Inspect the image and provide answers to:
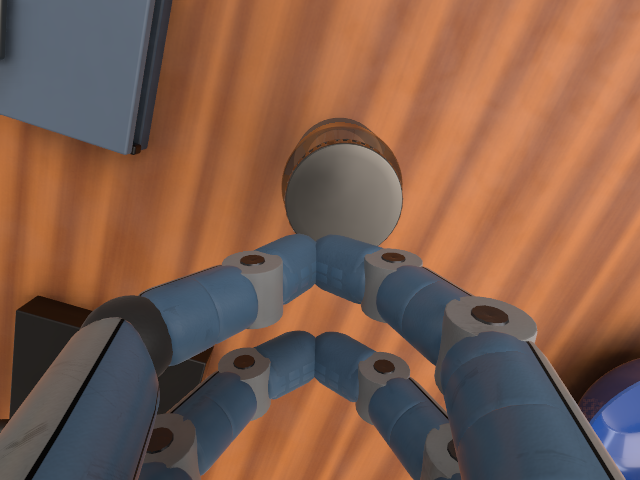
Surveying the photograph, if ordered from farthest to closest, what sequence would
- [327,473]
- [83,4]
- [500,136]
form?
[327,473], [500,136], [83,4]

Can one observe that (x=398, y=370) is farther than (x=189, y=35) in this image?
No

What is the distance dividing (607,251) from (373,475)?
350 mm

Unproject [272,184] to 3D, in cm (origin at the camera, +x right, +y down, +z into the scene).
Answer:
(-4.2, -4.9, 34.1)

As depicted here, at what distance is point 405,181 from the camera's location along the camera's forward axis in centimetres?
33.7

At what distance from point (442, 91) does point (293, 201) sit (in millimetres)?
179

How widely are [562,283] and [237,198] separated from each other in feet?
1.028

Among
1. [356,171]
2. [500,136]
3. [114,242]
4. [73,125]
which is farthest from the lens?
[114,242]

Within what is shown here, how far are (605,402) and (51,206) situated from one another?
530 mm

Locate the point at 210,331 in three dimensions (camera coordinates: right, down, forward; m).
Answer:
(-0.025, 0.021, 0.087)

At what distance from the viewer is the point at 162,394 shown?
1.270 feet

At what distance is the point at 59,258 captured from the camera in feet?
1.216

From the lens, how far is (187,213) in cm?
35.2

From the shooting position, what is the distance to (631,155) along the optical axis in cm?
32.5

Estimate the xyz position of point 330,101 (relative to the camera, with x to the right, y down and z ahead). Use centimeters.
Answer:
(0.9, -11.2, 31.6)

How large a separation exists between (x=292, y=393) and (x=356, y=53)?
33.8 cm

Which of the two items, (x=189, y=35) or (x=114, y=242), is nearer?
(x=189, y=35)

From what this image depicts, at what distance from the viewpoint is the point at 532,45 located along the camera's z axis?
29.8cm

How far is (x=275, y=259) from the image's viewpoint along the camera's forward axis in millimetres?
106

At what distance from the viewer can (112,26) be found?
0.267m

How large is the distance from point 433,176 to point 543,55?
12.1 cm

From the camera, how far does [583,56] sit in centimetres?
30.0

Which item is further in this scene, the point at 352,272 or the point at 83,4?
the point at 83,4
